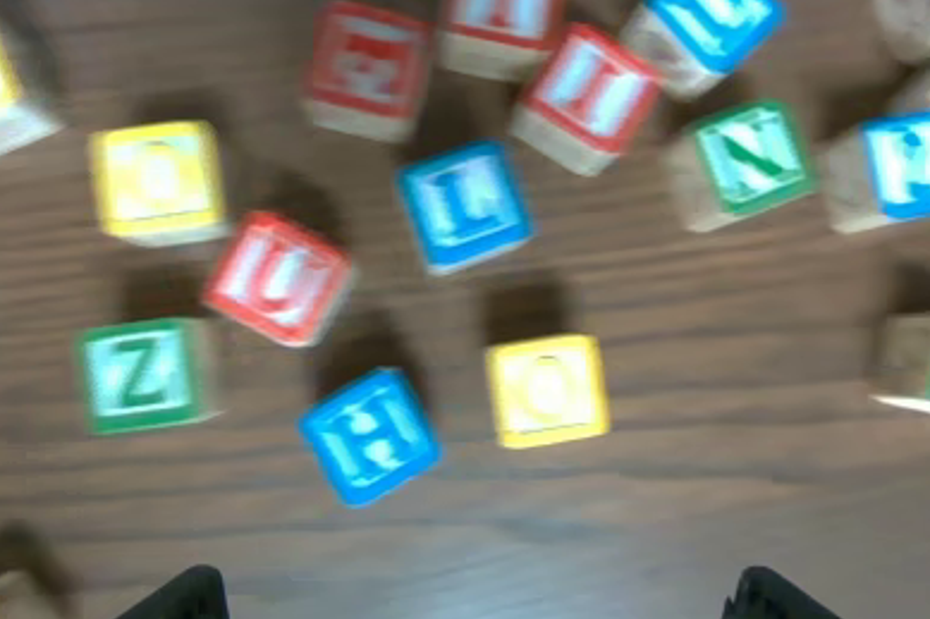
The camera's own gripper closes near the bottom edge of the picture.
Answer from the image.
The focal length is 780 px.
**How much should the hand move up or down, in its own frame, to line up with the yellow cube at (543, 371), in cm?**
3.7 down

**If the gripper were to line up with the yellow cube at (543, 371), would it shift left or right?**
right

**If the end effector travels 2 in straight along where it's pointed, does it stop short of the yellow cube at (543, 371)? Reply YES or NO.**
YES

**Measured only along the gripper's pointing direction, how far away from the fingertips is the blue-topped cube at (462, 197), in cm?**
15.0

